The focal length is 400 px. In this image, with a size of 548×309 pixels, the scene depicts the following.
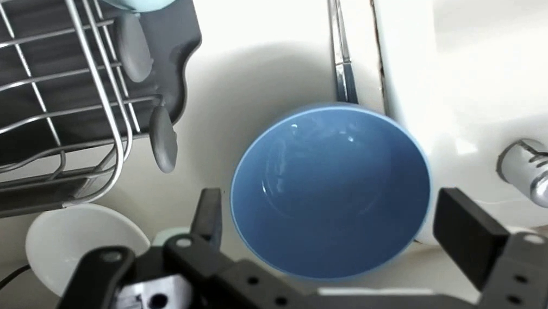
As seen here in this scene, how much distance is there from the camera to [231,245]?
0.44 metres

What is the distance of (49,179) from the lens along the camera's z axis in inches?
12.70

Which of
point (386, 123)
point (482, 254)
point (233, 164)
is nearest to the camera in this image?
point (482, 254)

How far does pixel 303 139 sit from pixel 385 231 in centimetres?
11.3

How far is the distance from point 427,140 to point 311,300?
1.066 ft

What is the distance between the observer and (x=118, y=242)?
0.42 meters

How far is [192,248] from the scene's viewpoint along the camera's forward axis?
11.1 centimetres

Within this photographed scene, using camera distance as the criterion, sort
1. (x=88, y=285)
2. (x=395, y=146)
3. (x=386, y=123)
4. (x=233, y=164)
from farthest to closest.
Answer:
1. (x=233, y=164)
2. (x=395, y=146)
3. (x=386, y=123)
4. (x=88, y=285)

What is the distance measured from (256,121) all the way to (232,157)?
0.04 metres

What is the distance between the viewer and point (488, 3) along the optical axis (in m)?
0.34

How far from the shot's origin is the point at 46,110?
1.093ft

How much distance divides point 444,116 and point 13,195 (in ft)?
1.23

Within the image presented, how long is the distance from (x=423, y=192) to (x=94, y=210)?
30.9 centimetres

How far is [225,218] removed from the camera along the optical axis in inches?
16.59

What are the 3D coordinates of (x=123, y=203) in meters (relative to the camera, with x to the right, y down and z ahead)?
(-0.159, 0.052, 0.414)

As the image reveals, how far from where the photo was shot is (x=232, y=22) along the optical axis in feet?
1.11

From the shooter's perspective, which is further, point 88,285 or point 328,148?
point 328,148

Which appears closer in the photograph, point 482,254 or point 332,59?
point 482,254

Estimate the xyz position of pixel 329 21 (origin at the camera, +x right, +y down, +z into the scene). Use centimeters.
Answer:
(4.7, -11.3, 34.2)

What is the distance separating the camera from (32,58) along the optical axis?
318mm

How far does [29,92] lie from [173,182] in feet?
0.50

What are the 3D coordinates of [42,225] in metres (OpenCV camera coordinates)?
(-0.236, 0.072, 0.394)

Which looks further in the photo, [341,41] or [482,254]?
[341,41]
